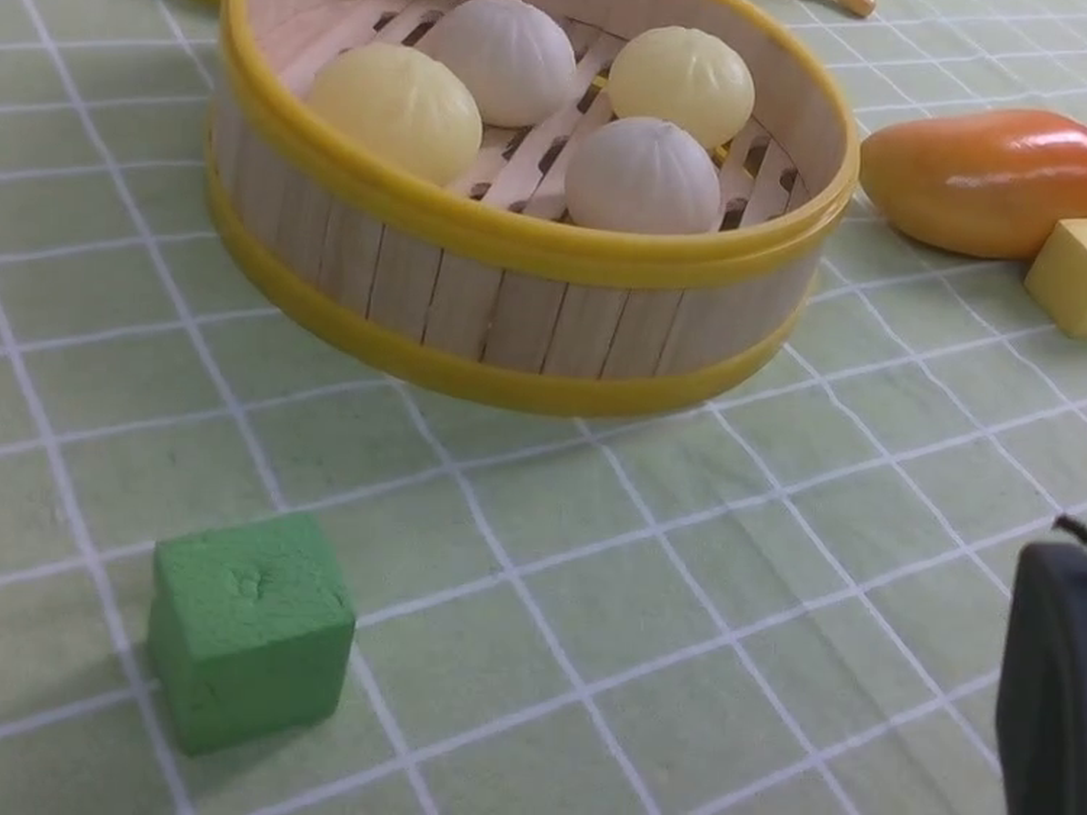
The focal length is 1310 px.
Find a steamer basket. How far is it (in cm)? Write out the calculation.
Location: (538, 313)
Edges: (227, 70), (818, 258)
Size in the image = √((818 - 227)² + (258 - 70)²) = 620 px
True size ≈ 18.9 cm
Depth = focal length × true size / size in the image = 1310 × 18.9 / 620 = 39.9 cm
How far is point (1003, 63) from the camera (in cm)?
72.3
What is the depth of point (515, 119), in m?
0.465
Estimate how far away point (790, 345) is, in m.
0.461
